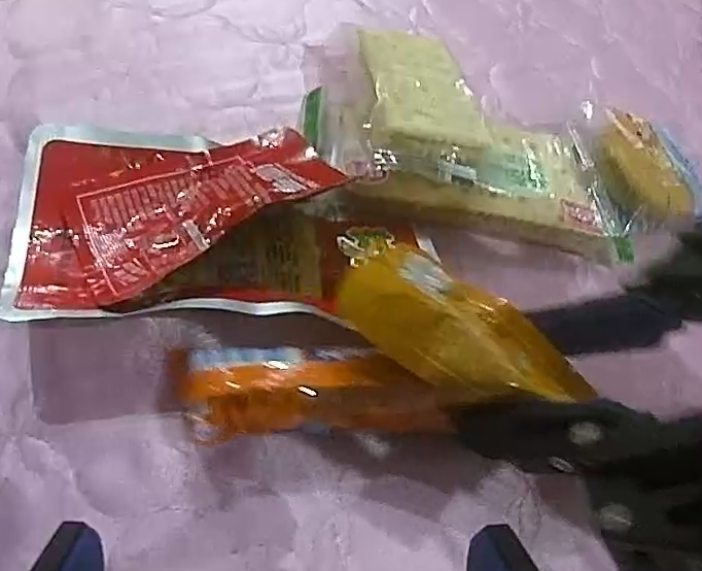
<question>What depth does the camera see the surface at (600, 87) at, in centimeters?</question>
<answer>31.1</answer>
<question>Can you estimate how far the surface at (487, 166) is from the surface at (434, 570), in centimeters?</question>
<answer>14.3</answer>
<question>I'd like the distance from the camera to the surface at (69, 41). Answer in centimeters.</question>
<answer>26.7</answer>
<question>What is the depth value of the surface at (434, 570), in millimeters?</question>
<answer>165</answer>
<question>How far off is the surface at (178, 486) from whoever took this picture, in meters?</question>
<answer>0.166</answer>
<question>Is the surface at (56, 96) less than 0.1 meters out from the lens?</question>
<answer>No.</answer>
